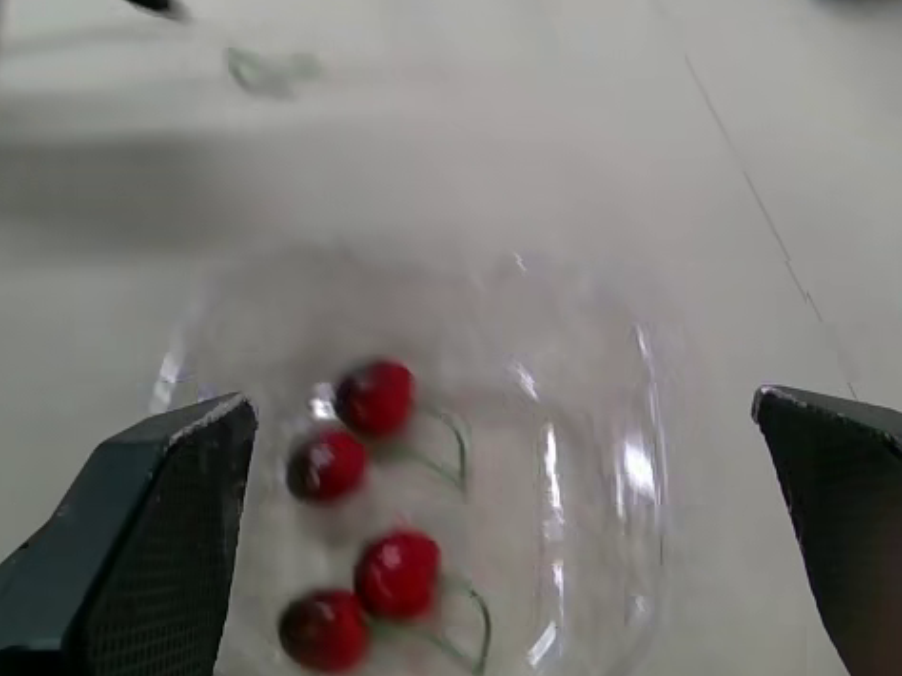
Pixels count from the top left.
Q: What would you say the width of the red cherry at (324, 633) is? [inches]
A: About 1.2 in.
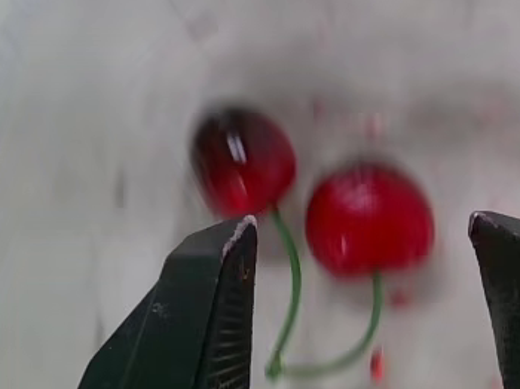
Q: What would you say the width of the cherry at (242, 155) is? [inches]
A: About 1.0 in.
